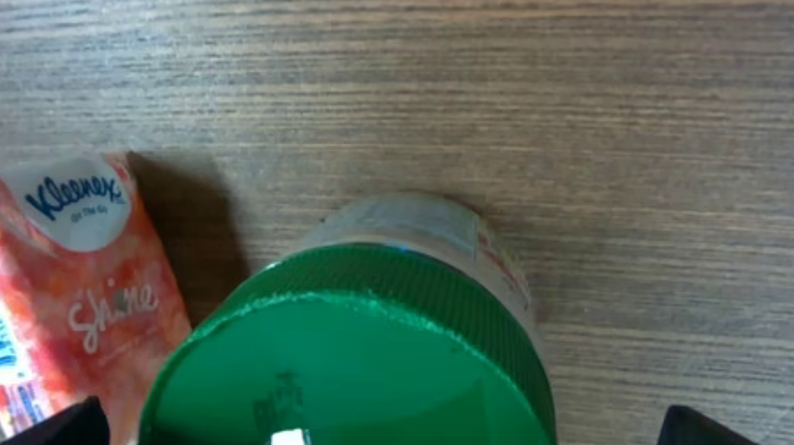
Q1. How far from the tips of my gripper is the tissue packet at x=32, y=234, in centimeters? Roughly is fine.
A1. Looks like 9 cm.

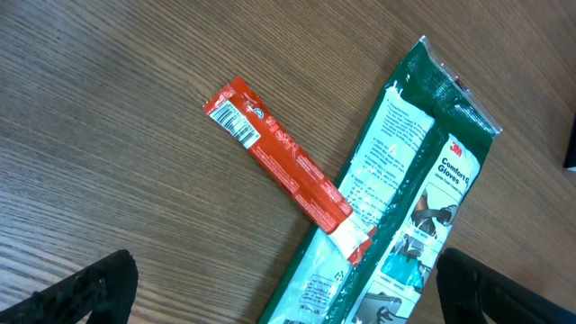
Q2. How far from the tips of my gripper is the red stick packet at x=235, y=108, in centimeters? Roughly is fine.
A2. Looks like 12 cm.

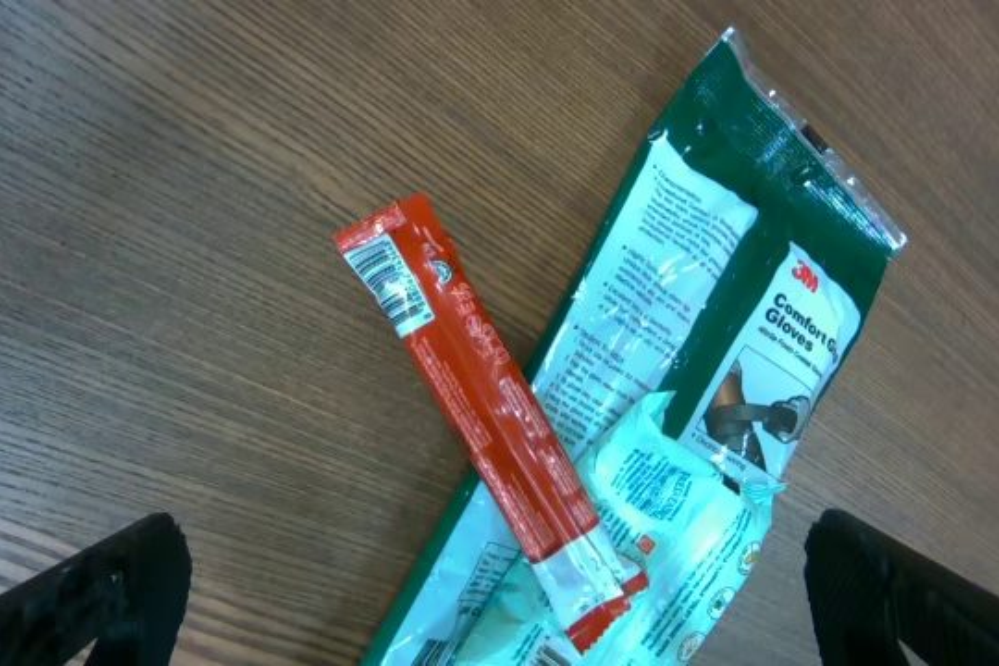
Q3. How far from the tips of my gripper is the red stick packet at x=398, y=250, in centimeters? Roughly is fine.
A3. Looks like 12 cm.

